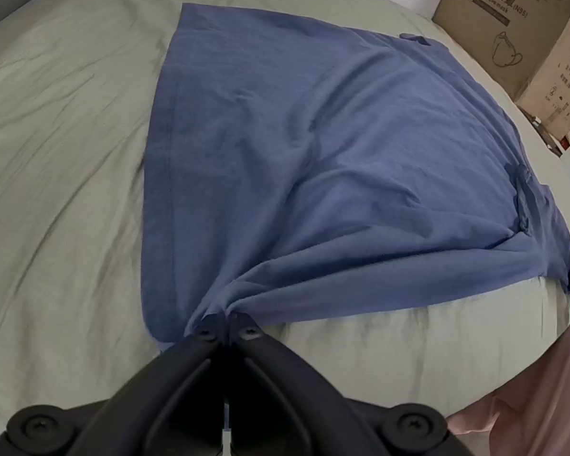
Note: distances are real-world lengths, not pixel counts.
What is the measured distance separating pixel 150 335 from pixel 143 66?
0.870 feet

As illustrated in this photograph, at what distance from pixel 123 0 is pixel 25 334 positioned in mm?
550

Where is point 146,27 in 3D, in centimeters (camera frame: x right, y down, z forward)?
(-17.8, -28.0, 27.1)

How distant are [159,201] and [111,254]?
48mm

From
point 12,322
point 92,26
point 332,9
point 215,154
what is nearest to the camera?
point 12,322

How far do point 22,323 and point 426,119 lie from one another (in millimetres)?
432

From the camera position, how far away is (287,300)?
157 mm

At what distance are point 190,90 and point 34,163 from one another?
6.17 inches

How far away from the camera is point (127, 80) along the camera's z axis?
0.212 meters

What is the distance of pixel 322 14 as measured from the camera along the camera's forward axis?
0.430 metres

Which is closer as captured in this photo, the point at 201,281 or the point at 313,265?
the point at 201,281

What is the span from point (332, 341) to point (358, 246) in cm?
6.5

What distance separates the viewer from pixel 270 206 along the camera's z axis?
186 millimetres

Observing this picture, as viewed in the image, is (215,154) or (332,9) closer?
(215,154)

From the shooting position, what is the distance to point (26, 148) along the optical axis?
14.8cm

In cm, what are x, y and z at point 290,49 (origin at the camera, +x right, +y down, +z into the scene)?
(1.7, -22.7, 30.3)

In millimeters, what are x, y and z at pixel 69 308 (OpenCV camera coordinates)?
(-120, 50, 118)

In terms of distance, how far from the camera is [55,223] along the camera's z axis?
135mm

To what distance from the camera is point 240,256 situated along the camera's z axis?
0.546ft

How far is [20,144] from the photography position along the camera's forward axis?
148 millimetres

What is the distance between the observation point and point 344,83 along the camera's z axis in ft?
0.929

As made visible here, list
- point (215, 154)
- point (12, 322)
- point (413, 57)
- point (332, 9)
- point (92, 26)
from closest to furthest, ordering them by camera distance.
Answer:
point (12, 322), point (215, 154), point (92, 26), point (413, 57), point (332, 9)

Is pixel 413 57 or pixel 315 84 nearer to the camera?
pixel 315 84
